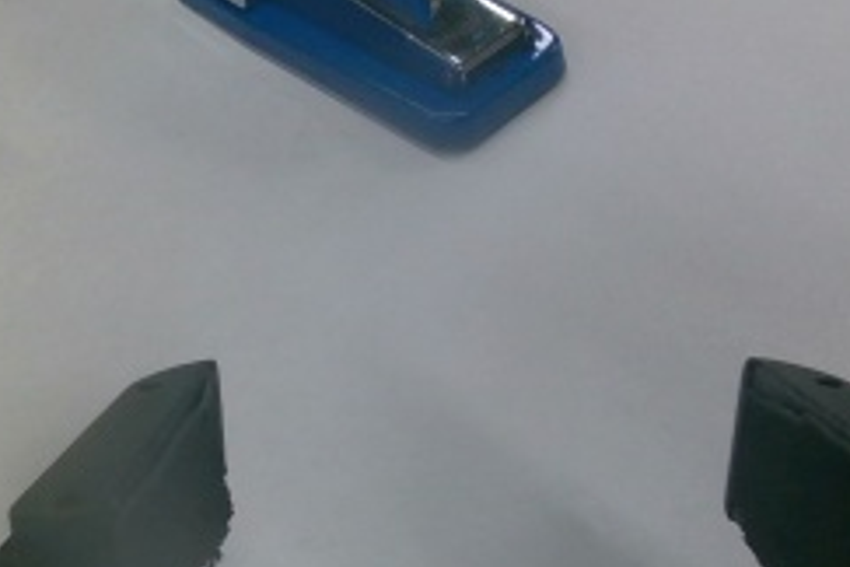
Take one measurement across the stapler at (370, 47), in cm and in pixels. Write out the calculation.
Real size ≈ 9.2 cm
Opposite edges: (250, 47), (561, 47)
Size in pixels = 561 - 250 = 311 px
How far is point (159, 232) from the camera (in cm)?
19.4
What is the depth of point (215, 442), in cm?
9.3
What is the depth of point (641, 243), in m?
0.177
